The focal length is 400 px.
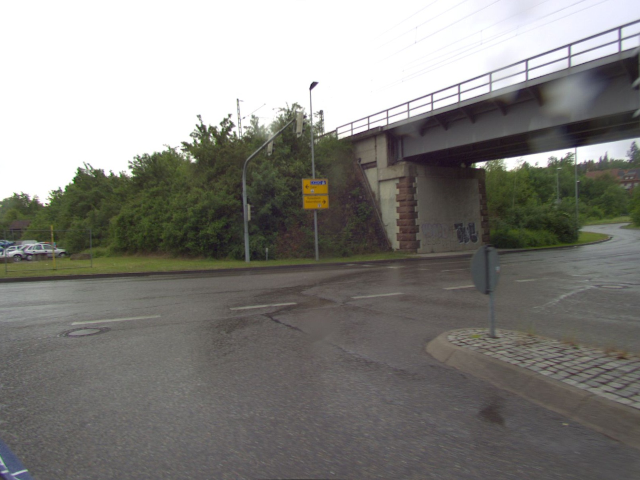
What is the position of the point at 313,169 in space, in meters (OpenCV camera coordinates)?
(-0.55, -5.27, 30.36)

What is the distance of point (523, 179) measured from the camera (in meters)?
42.3

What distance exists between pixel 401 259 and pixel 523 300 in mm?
16869

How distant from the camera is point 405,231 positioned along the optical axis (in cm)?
2736

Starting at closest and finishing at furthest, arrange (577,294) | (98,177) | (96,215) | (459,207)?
(577,294) < (459,207) < (96,215) < (98,177)

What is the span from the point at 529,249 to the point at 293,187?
65.7 ft

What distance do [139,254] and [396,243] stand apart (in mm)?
18381

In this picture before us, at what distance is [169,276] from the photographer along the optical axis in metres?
18.3

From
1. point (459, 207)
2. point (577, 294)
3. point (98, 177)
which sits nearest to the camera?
point (577, 294)

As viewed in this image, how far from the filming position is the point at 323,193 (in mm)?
23851

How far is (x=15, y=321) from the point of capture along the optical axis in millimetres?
7683

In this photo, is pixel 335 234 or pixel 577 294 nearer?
pixel 577 294

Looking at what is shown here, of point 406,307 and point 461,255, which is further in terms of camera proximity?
point 461,255

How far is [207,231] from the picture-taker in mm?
23424

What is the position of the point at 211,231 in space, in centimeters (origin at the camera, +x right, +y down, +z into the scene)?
(-635, -52, 2310)

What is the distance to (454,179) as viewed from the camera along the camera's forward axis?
30.2 m

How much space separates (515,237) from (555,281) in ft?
70.1

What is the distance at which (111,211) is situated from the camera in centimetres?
3564

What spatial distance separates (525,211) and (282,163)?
2383 centimetres

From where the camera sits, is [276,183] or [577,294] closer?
[577,294]

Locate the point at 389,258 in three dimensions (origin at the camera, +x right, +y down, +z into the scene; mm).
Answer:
(4582, 1163, 26571)

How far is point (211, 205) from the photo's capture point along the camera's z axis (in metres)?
23.4

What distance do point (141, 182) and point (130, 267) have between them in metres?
13.5
